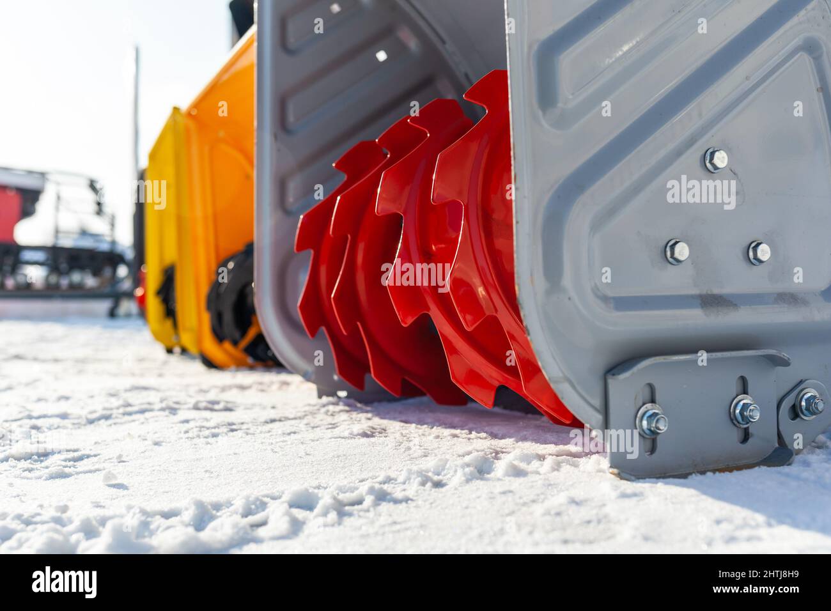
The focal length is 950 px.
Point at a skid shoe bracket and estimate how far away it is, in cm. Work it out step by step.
Position in the image: (695, 413)
Edges: (596, 433), (825, 392)
Apparent span = √((825 - 596)² + (433 - 392)²) = 233 px
True span ≈ 16.5 cm
Distance = focal length · true span / apparent span = 950 · 16.5 / 233 = 67.3 cm
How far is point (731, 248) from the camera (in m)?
0.699
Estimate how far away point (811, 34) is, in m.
0.736
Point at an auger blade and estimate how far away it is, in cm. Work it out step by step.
Position in the image: (489, 235)
Edges: (467, 93), (549, 417)
Apparent span = √((549 - 467)² + (417 - 93)²) = 334 px
True span ≈ 25.9 cm
Distance = focal length · true span / apparent span = 950 · 25.9 / 334 = 73.7 cm
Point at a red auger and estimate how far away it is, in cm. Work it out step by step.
Position in the image: (424, 260)
Edges: (420, 110), (434, 400)
Apparent span = √((434 - 420)² + (400 - 110)²) = 290 px
True span ≈ 24.8 cm
Distance = focal length · true span / apparent span = 950 · 24.8 / 290 = 81.2 cm
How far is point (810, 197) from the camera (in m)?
0.733
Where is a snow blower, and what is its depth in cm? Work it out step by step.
Position in the image: (206, 222)
Edges: (204, 362), (248, 32)
Apparent span = √((248 - 204)² + (362 - 32)²) = 333 px
True span ≈ 48.2 cm
Distance = focal length · true span / apparent span = 950 · 48.2 / 333 = 137.5 cm
